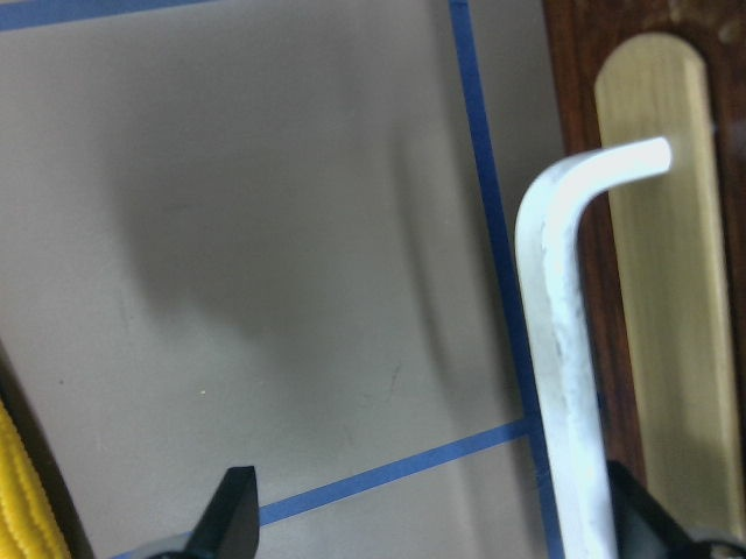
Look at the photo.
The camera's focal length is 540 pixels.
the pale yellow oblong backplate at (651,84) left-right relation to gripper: right
